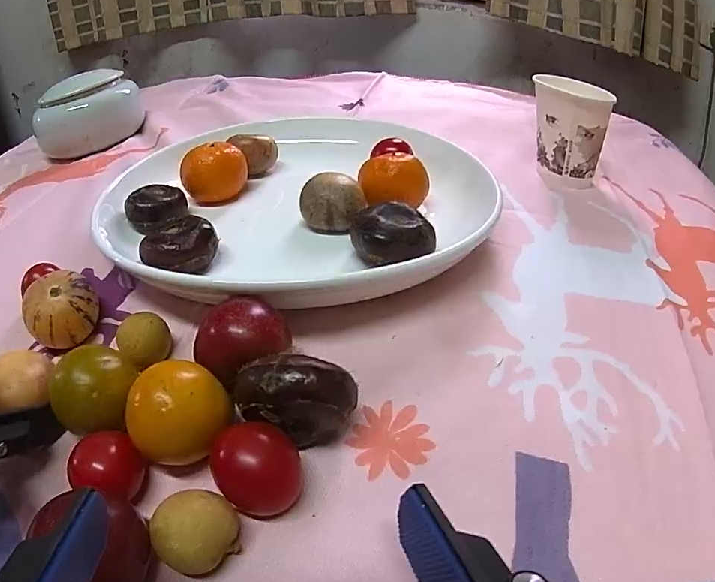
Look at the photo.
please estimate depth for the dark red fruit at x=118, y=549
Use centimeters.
That's 10.2 cm.

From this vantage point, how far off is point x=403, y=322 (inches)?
About 8.6 in from the camera.

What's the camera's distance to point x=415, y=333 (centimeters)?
I'd estimate 21.3 cm.

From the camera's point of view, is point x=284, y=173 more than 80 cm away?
no

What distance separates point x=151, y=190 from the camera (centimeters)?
Point x=151, y=190 sits about 28.0 cm away.

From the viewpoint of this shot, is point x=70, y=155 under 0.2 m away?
no

